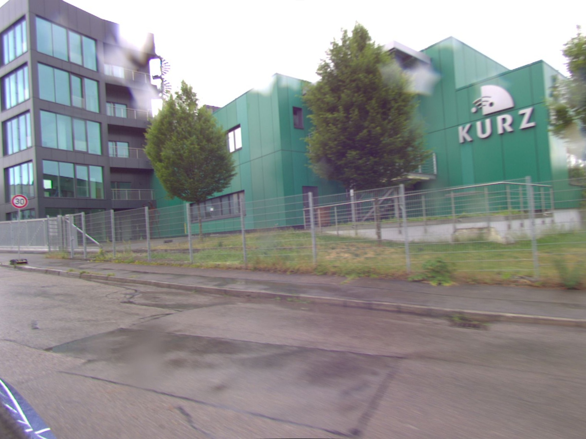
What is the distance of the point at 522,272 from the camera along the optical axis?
25.4 feet

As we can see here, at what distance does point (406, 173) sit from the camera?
12.0 meters

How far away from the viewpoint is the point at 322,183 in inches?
823

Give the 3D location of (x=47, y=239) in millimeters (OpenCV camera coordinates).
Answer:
(-14647, 1151, 22216)

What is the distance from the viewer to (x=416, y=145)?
1157cm

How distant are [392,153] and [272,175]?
9.80 meters

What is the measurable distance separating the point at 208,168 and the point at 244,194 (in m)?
4.86

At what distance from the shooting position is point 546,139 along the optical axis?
13782mm

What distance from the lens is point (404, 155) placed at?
1163cm

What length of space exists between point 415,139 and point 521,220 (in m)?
4.37

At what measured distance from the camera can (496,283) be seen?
24.3 feet

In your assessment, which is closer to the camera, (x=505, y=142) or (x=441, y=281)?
(x=441, y=281)

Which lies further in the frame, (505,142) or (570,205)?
(570,205)

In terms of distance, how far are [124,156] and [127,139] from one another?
8.99 feet

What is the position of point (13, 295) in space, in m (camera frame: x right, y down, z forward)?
(-6.73, 1.79, 8.98)

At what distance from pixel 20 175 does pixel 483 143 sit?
36.6 metres

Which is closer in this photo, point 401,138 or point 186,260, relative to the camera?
point 401,138

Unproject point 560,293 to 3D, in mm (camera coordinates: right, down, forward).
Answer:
(5072, 1358, 6802)

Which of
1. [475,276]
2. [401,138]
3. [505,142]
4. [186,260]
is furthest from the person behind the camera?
[505,142]

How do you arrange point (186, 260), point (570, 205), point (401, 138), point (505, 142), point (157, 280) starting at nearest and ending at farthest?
point (157, 280)
point (401, 138)
point (186, 260)
point (505, 142)
point (570, 205)

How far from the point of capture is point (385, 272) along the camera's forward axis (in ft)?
28.3

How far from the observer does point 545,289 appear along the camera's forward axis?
271 inches

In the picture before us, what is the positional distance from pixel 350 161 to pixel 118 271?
8.33m
